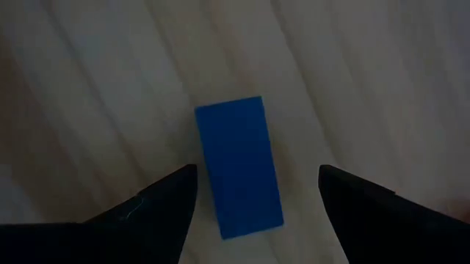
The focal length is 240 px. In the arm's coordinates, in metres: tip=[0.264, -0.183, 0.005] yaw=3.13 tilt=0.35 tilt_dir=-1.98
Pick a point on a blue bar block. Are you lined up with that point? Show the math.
Blue bar block: at (239, 168)
Where the gripper would land: (260, 173)
Gap right in the picture ~ -0.011 m
Gap up in the picture ~ 0.003 m
Picture right, in the arm's axes = (cos(yaw), sin(yaw)) = (cos(3.13), sin(3.13)) = (-1.000, 0.012)
Picture up, in the arm's axes = (-sin(yaw), cos(yaw)) = (-0.012, -1.000)
Move = gap right * picture right + gap up * picture up = -0.011 * (-1.000, 0.012) + 0.003 * (-0.012, -1.000) = (0.011, -0.003) m
Goal = tip + move = (0.264, -0.183) + (0.011, -0.003) = (0.275, -0.186) m
Distance to move = sqrt(0.011**2 + (-0.003)**2) = 0.011 m
Lined up (within 0.02 m)? 0.011 < 0.02, so yes
